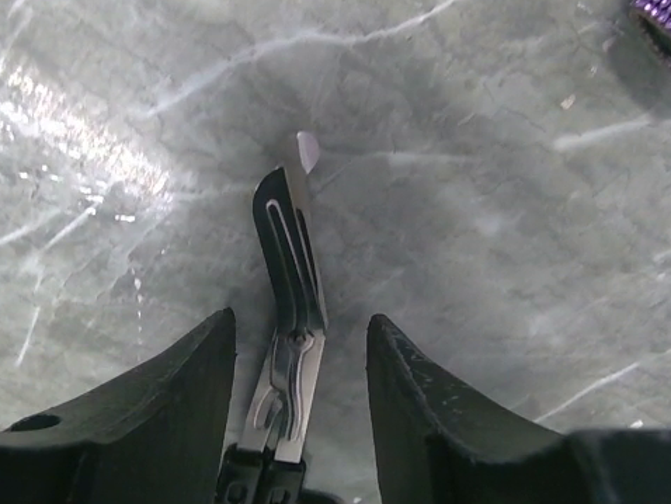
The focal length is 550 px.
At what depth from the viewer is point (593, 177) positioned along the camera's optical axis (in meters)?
0.148

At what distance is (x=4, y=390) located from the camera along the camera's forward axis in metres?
0.153

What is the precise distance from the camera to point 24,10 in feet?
0.391

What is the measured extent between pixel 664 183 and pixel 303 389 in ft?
0.378

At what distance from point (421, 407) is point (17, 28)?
0.118 meters

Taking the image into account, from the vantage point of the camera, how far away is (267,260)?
144 mm

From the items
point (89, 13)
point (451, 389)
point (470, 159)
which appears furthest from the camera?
point (470, 159)

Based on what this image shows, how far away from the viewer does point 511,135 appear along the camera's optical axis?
0.463ft

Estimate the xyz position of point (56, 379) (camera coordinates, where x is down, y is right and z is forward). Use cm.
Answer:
(3.6, -7.9, 15.3)

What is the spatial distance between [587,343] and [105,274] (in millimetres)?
141

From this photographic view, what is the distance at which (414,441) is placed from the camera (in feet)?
0.240

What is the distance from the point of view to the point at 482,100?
0.137m

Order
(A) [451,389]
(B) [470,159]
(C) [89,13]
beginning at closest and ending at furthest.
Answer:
(A) [451,389]
(C) [89,13]
(B) [470,159]

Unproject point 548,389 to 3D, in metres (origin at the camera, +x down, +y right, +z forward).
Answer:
(0.043, 0.067, 0.172)

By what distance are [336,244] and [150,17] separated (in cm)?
7.0

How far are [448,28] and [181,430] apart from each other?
0.105m

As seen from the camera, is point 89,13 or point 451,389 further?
point 89,13

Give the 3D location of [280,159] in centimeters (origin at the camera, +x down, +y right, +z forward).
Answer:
(-2.3, -1.4, 13.7)

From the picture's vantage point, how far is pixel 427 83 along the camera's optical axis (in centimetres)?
13.4

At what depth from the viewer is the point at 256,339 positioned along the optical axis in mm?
155

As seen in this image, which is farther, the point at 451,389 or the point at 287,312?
the point at 287,312

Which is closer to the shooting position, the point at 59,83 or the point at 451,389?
the point at 451,389

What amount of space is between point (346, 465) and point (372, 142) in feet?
0.337
